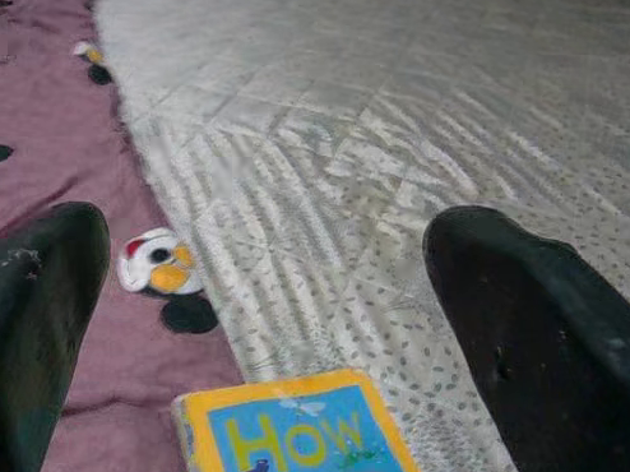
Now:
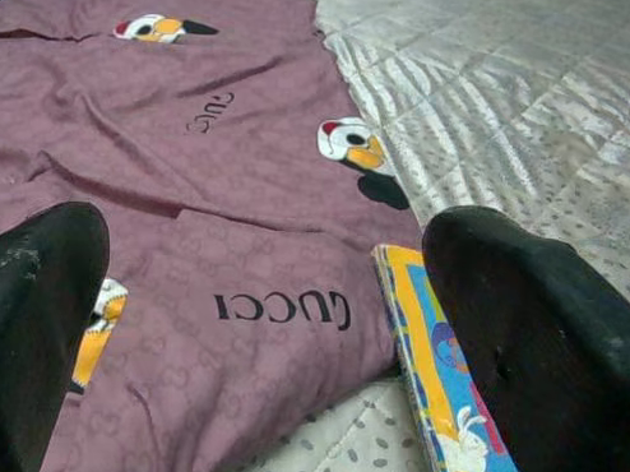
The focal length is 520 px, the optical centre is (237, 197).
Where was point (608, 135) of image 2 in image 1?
[403, 174]
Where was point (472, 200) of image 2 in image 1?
[282, 291]
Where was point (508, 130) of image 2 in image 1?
[312, 194]
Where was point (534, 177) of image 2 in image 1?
[338, 245]
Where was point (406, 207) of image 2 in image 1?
[214, 325]
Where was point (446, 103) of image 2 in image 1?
[253, 177]
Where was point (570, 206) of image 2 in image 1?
[372, 269]
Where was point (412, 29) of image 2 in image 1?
[219, 94]
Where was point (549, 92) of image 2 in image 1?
[348, 137]
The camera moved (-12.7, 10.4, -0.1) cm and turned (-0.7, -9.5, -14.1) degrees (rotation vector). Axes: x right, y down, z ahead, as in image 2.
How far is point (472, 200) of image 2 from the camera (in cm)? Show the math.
Same point in image 1: (282, 291)
Lens distortion: small
With the camera's turn undone = (282, 291) rotated by (0.7, 9.5, 14.1) degrees = (345, 306)
Parallax in x = 345 − 472 = -127 px
Pixels from centre = 345 − 237 = 108 px
Depth = (focal length × move right − pixels from centre × move ahead) ÷ parallax = (520 × (-12.7) − 108 × (-0.1)) ÷ (-127) = (-6604 − (-10.8)) ÷ (-127) = -6593.2 ÷ (-127) = 51.9 cm
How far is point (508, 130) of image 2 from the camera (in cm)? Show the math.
Same point in image 1: (312, 194)
Lens distortion: small
With the camera's turn undone = (312, 194) rotated by (0.7, 9.5, 14.1) degrees = (401, 217)
Parallax in x = 401 − 508 = -107 px
Pixels from centre = 401 − 237 = 164 px
Depth = (focal length × move right − pixels from centre × move ahead) ÷ parallax = (520 × (-12.7) − 164 × (-0.1)) ÷ (-107) = (-6604 − (-16.4)) ÷ (-107) = -6587.6 ÷ (-107) = 61.6 cm
